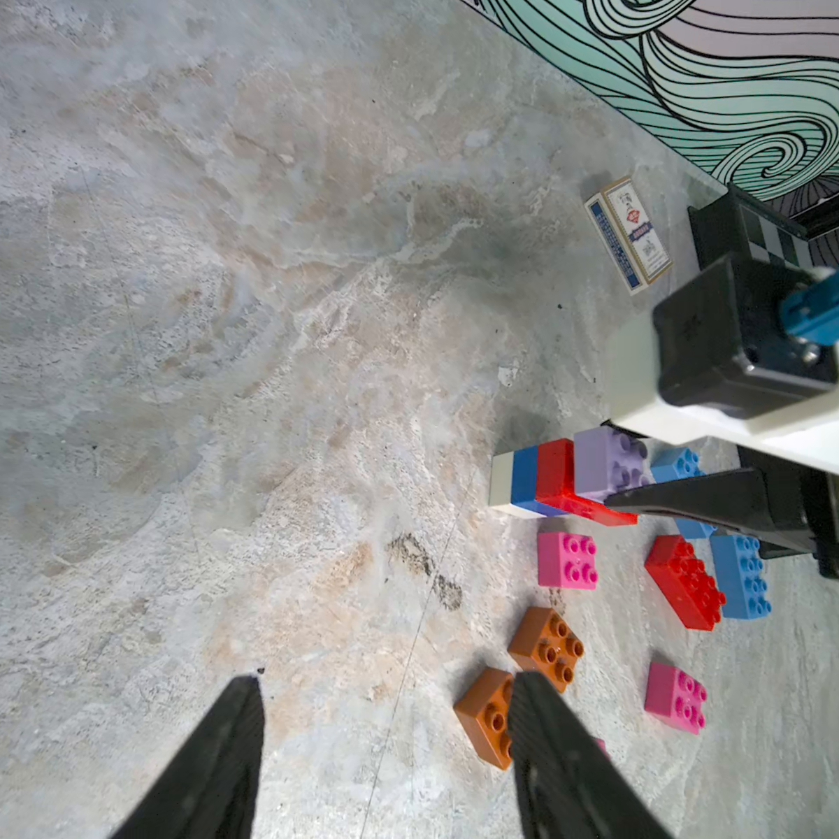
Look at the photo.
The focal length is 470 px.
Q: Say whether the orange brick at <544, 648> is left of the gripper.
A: no
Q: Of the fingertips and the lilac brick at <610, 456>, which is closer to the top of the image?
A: the lilac brick at <610, 456>
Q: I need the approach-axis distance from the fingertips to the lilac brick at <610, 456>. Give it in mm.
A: 149
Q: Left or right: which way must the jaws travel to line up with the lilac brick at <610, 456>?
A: right
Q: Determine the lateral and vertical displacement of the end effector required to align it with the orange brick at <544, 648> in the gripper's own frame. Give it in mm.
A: right: 92, down: 140
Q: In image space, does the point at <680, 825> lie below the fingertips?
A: yes
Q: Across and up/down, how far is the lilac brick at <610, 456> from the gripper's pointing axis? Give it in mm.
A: right: 117, down: 34
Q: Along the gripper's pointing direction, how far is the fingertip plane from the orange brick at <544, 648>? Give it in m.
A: 0.125
